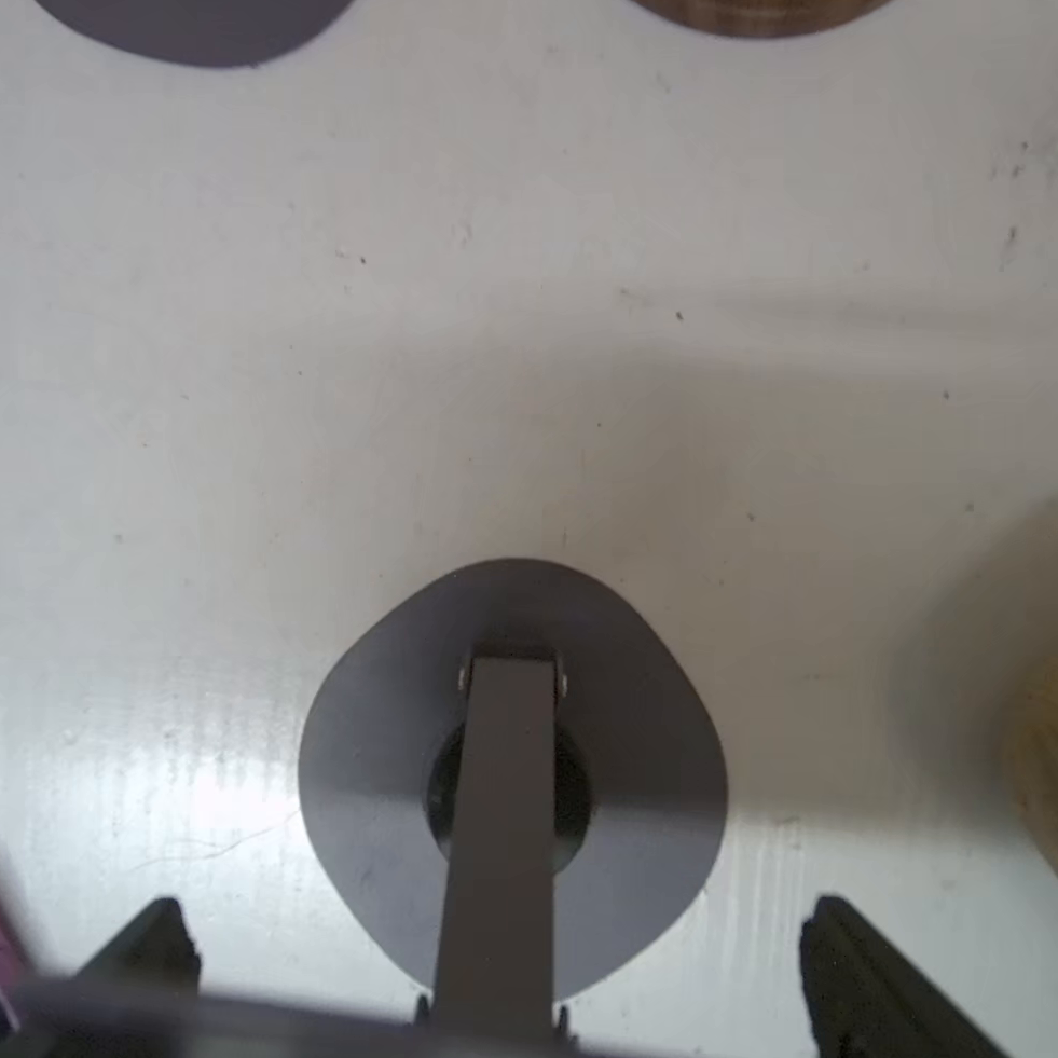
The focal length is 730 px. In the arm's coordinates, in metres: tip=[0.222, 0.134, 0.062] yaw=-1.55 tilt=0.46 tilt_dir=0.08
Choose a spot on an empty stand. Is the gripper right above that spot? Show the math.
Empty stand: pixel (389, 760)
Where the gripper would land: (490, 947)
Error right in the picture ≈ -0.022 m
Error up in the picture ≈ 0.007 m
Picture right, in the arm's axes = (cos(yaw), sin(yaw)) = (cos(-1.55), sin(-1.55)) = (0.021, -1.000)
Picture up, in the arm's axes = (-sin(yaw), cos(yaw)) = (1.000, 0.021)
Move = error right · picture right + error up · picture up = -0.022 · (0.021, -1.000) + 0.007 · (1.000, 0.021) = (0.007, 0.022) m
New position = tip + move = (0.222, 0.134) + (0.007, 0.022) = (0.229, 0.156) m
Length of the move = √(0.007² + 0.022²) = 0.023 m
Lined up (within 0.02 m)? 0.023 ≥ 0.02, so no
